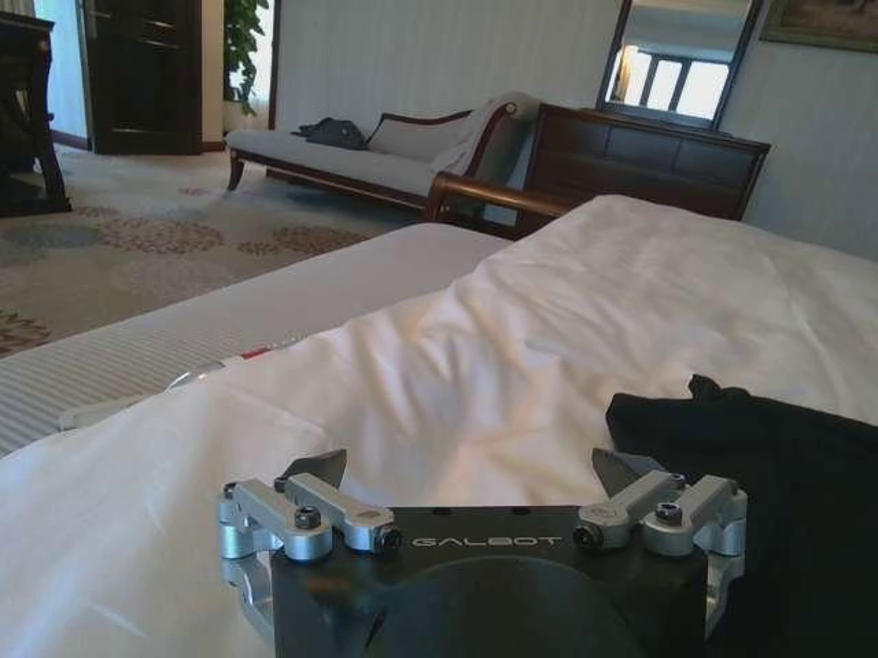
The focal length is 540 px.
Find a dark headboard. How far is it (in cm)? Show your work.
Location: (590, 154)
Endpoints: (534, 148), (752, 187)
Span in the image = √((752 − 534)² + (187 − 148)²) = 221 px
Real span ≈ 107.8 cm
Depth = focal length × real span ÷ span in the image = 540 × 107.8 ÷ 221 = 263.4 cm
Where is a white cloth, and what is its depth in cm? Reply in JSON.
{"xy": [464, 394], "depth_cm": 38.3}
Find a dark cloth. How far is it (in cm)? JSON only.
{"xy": [336, 133], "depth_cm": 340.0}
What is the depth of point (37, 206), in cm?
231.0
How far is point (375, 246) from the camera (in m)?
1.287
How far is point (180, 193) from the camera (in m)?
3.038
